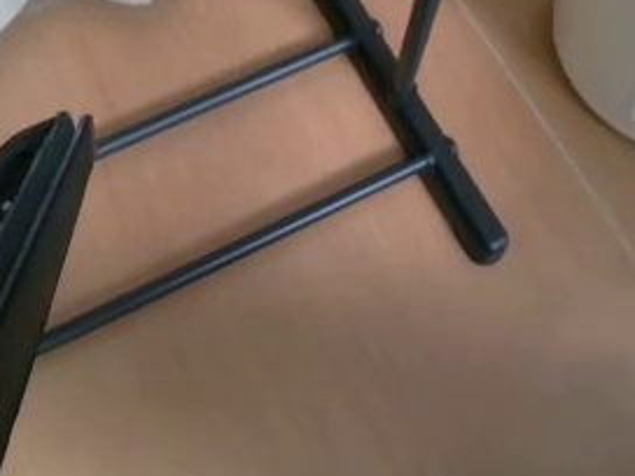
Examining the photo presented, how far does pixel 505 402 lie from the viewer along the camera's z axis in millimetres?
758

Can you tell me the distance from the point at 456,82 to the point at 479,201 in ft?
0.52

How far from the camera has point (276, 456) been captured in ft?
2.41

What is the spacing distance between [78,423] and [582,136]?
609 millimetres

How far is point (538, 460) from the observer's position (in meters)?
0.74

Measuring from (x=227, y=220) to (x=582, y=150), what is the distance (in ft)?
1.31

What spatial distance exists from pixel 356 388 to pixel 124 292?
0.25 metres

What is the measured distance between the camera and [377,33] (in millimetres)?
837

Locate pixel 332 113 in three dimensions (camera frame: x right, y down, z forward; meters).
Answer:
(0.017, -0.140, 0.842)

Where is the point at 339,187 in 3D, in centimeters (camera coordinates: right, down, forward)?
(2.4, -5.5, 81.7)

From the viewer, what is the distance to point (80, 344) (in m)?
0.76

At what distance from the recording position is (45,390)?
0.74 metres

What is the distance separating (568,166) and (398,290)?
0.790ft

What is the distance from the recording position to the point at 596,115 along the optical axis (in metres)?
0.86

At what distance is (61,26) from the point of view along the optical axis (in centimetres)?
85.6

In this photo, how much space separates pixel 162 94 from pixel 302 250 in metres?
0.24

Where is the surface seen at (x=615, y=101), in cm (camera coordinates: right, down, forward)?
(31.5, -14.5, 79.3)

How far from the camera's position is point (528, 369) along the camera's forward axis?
0.77 metres
